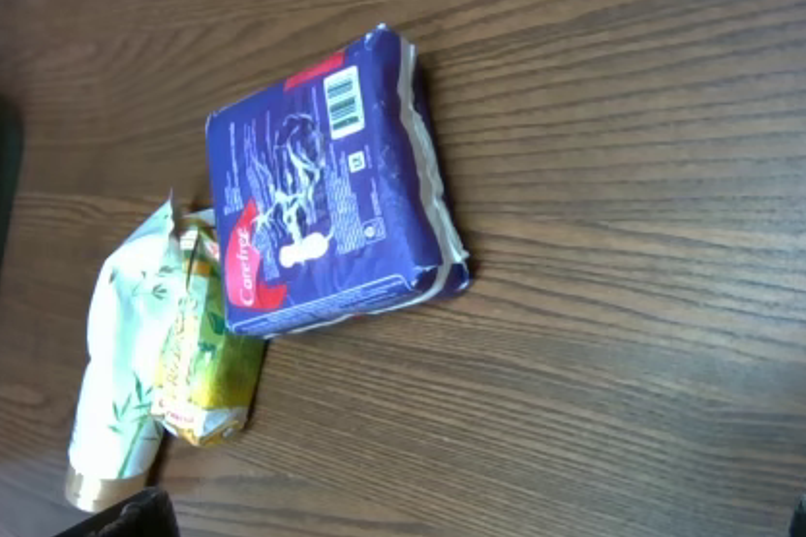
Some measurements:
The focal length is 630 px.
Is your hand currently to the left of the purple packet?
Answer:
No
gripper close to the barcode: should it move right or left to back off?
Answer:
right
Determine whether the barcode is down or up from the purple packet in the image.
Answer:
up
